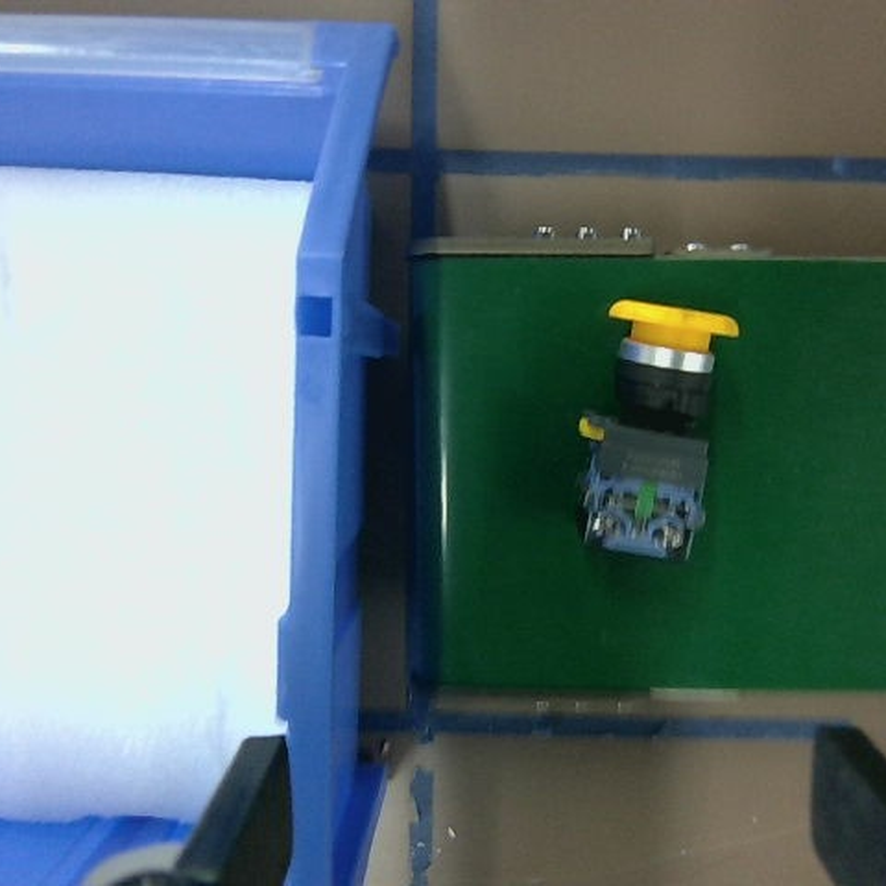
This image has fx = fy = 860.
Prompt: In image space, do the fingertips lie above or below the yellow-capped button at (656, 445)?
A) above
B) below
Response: B

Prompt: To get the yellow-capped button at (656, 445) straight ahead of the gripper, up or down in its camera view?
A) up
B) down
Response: A

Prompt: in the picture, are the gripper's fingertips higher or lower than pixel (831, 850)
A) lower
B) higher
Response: B

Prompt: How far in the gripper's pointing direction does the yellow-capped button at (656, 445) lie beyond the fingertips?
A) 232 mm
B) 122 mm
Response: B

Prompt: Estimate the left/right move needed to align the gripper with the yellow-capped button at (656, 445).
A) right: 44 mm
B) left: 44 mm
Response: A

